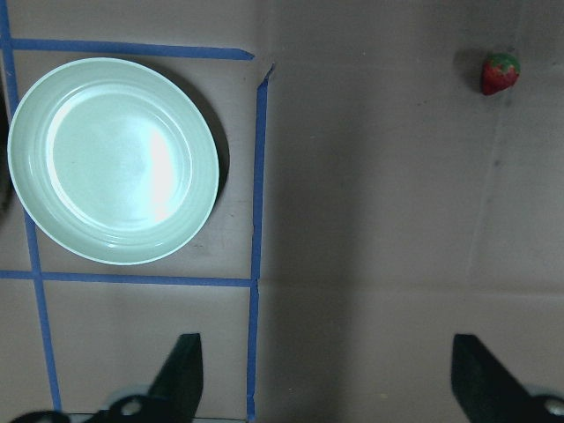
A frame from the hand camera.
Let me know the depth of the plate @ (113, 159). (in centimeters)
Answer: about 41.1 cm
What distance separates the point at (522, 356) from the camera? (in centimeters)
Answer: about 49.4 cm
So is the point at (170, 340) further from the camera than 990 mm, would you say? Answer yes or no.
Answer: no
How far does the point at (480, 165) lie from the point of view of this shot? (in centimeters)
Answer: about 42.5 cm
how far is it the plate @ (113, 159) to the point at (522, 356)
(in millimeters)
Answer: about 520 mm
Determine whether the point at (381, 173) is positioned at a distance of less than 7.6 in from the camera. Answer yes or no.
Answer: no
